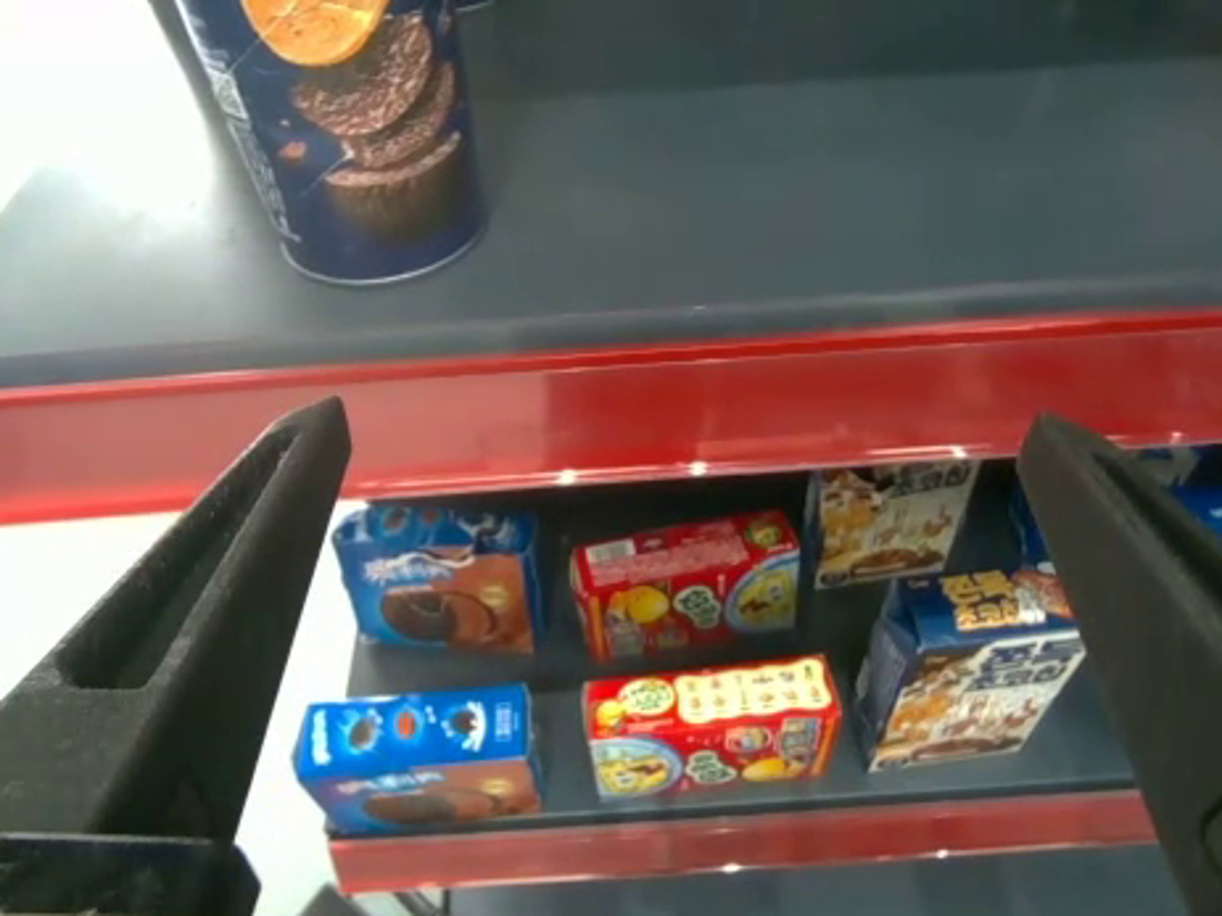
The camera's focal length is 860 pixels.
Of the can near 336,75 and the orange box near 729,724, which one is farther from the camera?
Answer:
The orange box, by depth.
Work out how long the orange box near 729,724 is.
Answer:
About 146 mm, I think.
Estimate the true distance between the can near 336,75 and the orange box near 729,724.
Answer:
It's about 399 mm.
